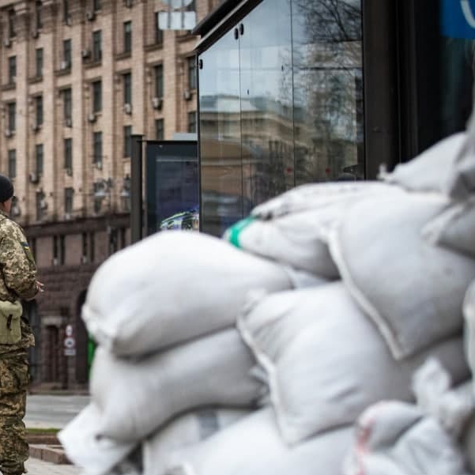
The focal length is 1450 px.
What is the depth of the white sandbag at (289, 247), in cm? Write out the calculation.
Edge pixels: (225, 239), (328, 239)
Real size ≈ 28.1 cm
Size in pixels = 328 - 225 = 103 px
Depth = focal length · real size / size in pixels = 1450 · 28.1 / 103 = 395.6 cm
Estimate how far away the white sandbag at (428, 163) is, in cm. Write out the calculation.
Edge pixels: (384, 182), (465, 136)
Real size ≈ 24.1 cm
Size in pixels = √((465 - 384)² + (182 - 136)²) = 93 px
Depth = focal length · real size / size in pixels = 1450 · 24.1 / 93 = 375.8 cm
